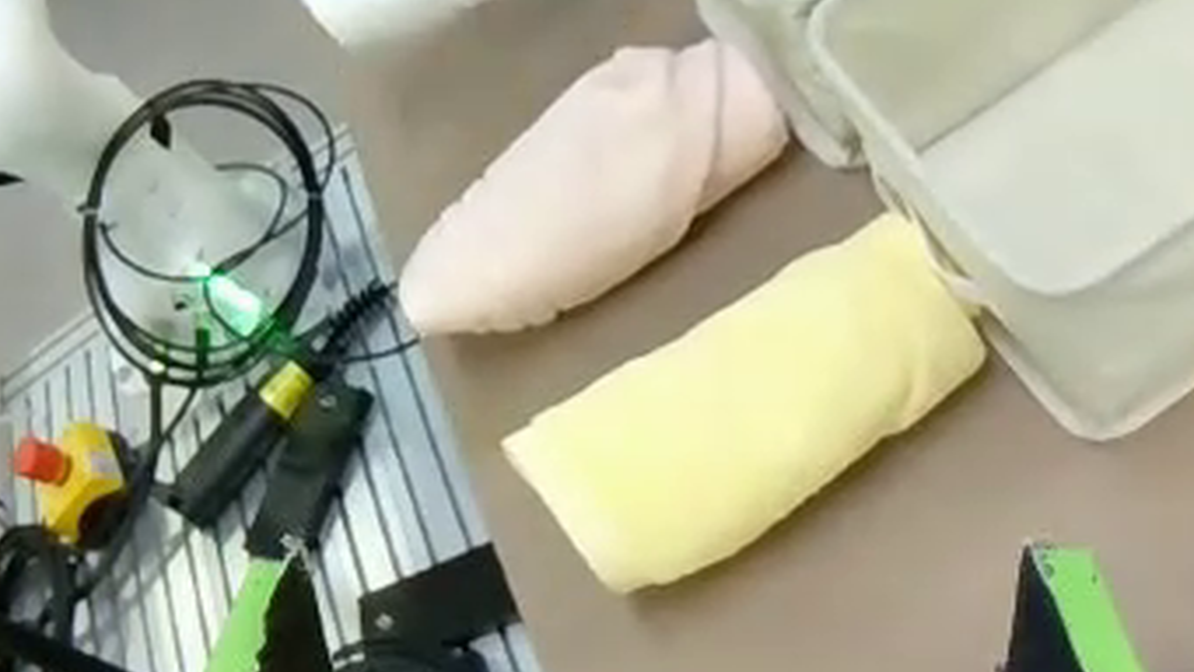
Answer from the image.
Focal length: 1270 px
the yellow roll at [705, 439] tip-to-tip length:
20.9 cm.
